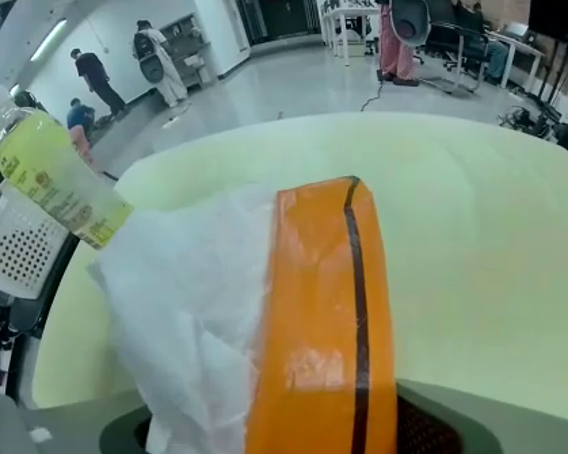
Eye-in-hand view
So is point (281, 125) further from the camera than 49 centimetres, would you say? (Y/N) N
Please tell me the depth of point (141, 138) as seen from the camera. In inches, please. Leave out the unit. 88.2
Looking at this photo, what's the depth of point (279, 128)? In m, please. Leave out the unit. 0.332
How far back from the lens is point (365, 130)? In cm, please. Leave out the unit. 28.1
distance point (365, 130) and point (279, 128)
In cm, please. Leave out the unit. 13.2
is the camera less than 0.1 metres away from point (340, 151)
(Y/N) N
